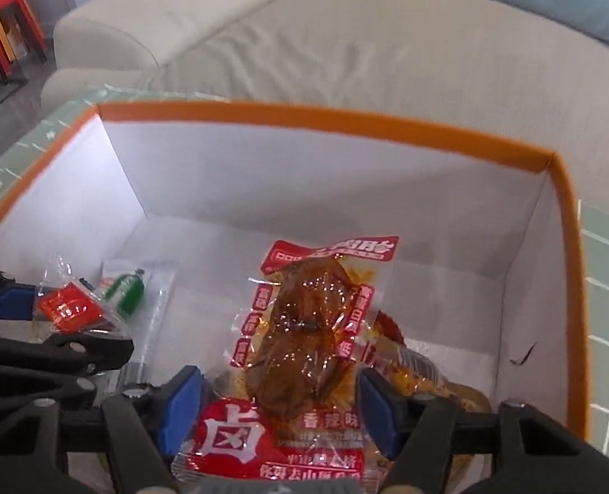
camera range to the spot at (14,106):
155.6cm
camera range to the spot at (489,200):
21.7cm
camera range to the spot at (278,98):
45.1cm
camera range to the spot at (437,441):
7.2cm
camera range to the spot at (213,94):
48.2cm
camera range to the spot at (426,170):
21.8cm
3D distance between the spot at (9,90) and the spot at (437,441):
243.4cm
